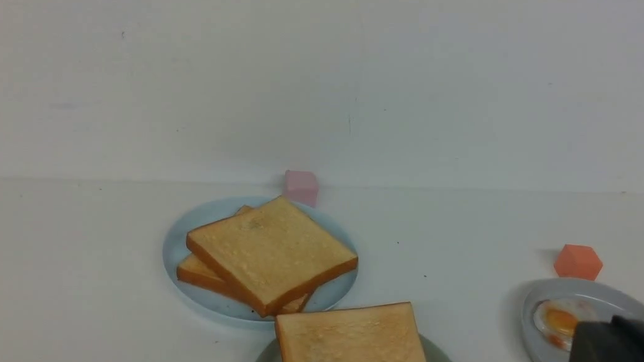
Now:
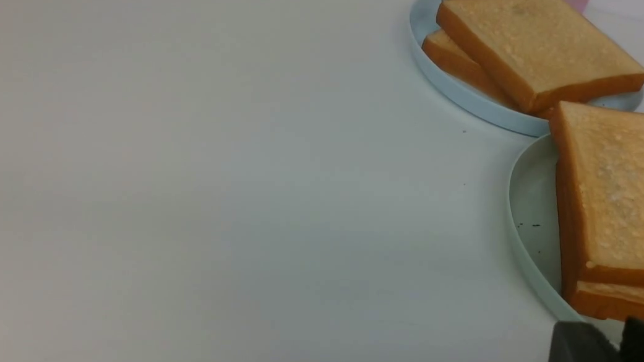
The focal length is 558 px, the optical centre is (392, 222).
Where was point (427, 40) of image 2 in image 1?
[179, 266]
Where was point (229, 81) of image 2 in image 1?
[4, 351]
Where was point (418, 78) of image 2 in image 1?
[178, 297]
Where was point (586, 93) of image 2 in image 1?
[308, 288]
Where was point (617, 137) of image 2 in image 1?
[319, 335]
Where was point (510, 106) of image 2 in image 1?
[254, 308]
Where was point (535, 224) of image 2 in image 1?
out of view
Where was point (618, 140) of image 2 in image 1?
[320, 339]
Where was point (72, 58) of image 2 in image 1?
out of view
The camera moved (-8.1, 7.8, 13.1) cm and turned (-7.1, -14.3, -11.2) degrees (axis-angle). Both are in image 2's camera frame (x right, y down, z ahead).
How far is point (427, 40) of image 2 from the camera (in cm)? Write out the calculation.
Same point in image 1: (179, 266)
Lens distortion: small
Without the rotation = (179, 266) rotated by (7.1, 14.3, 11.2) degrees = (329, 170)
Shift in y = 170 − 40 = 130 px
Pixels from centre = 170 − 222 = -52 px
Depth = (focal length × move down − pixels from centre × move ahead) ÷ shift = (558 × 7.8 − (-52) × 13.1) ÷ 130 = (4352.4 − (-681.2)) ÷ 130 = 5033.6 ÷ 130 = 38.7 cm
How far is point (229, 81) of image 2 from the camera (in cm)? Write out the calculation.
Same point in image 1: (4, 351)
Lens distortion: small
Without the rotation = (4, 351) rotated by (7.1, 14.3, 11.2) degrees = (178, 214)
Shift in y = 214 − 81 = 133 px
Pixels from centre = 214 − 222 = -8 px
Depth = (focal length × move down − pixels from centre × move ahead) ÷ shift = (558 × 7.8 − (-8) × 13.1) ÷ 133 = (4352.4 − (-104.8)) ÷ 133 = 4457.2 ÷ 133 = 33.5 cm
